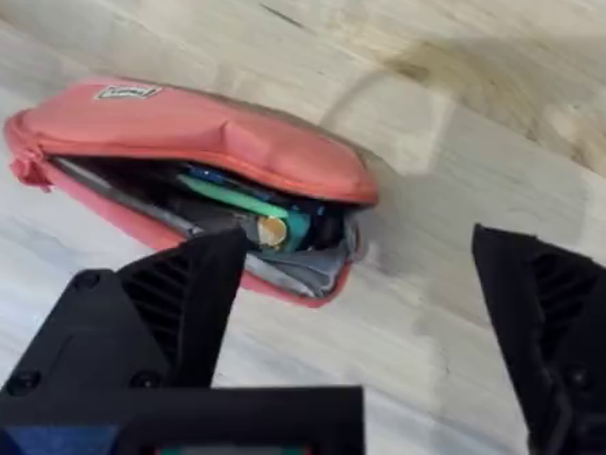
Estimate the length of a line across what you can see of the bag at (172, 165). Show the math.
Real span ≈ 21.7 cm
Edges: (31, 109), (357, 240)
Span in pixels = sqrt((357 - 31)^2 + (240 - 109)^2) = 351 px
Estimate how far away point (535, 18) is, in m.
0.321
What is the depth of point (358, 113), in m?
0.346
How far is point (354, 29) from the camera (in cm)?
33.4
